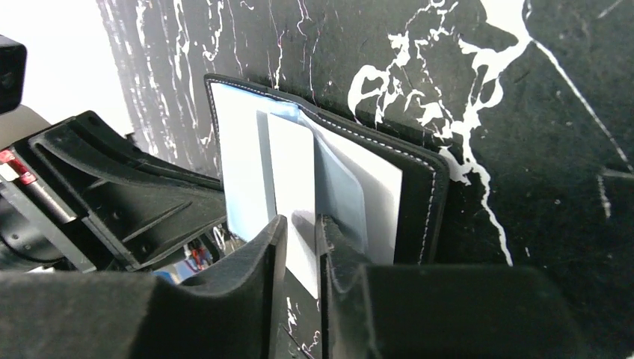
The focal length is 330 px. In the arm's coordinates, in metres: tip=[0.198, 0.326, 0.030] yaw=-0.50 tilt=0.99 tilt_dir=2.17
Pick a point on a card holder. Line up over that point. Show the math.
Card holder: at (421, 164)
Where the gripper would land: (303, 219)
Gap right in the image: about 0.050 m
Gap up in the image: about 0.043 m
Image right, in the arm's axes = (cos(yaw), sin(yaw)) = (cos(-0.50), sin(-0.50)) = (0.878, -0.479)
Image up, in the arm's axes = (-sin(yaw), cos(yaw)) = (0.479, 0.878)
Move = gap right * image right + gap up * image up = 0.050 * (0.878, -0.479) + 0.043 * (0.479, 0.878) = (0.064, 0.014) m
Goal = tip + move = (0.198, 0.326) + (0.064, 0.014) = (0.262, 0.340) m
Length of the move = sqrt(0.064^2 + 0.014^2) = 0.066 m
Already lined up (within 0.02 m)? 0.066 >= 0.02, so no
